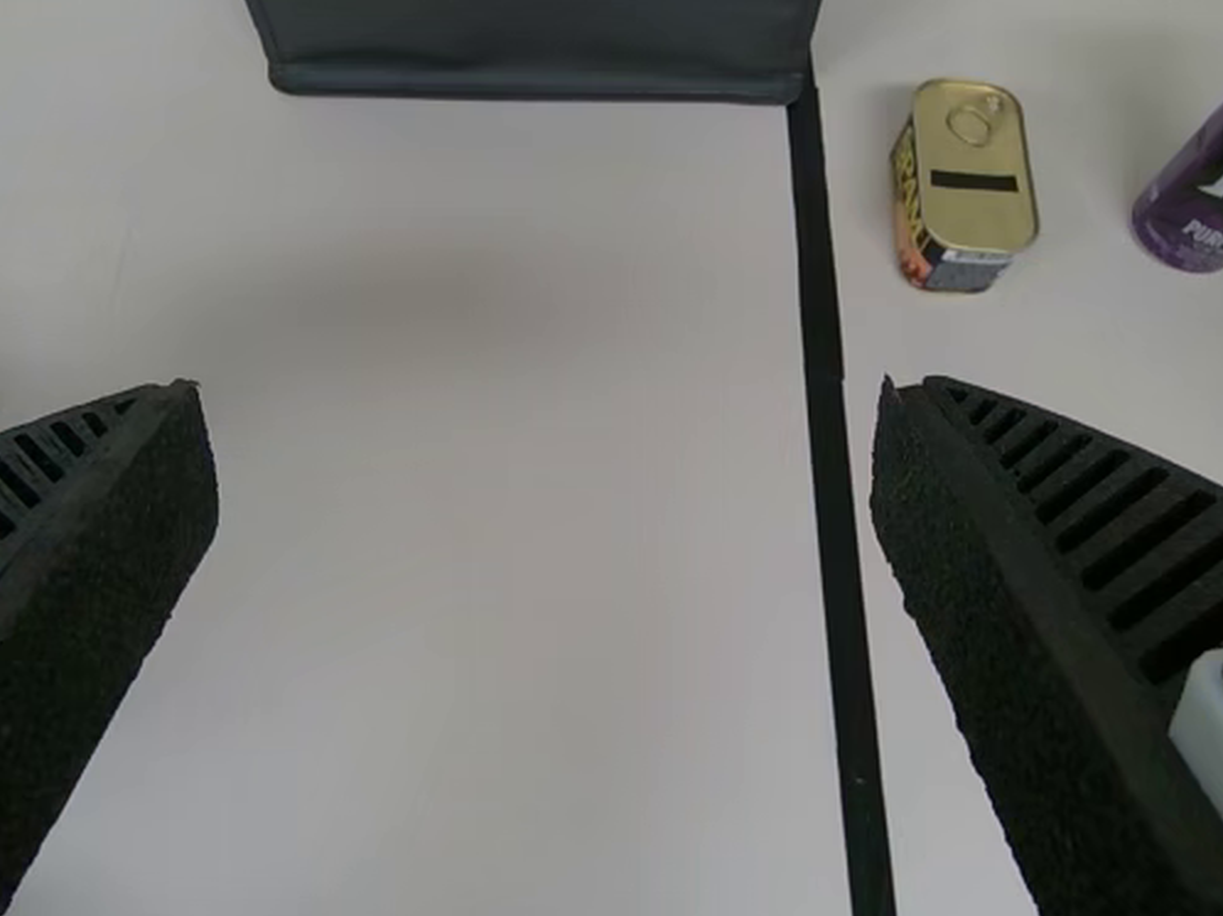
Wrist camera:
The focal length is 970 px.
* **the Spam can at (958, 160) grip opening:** 6cm
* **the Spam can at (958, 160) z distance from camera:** 47cm
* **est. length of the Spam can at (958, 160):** 11cm
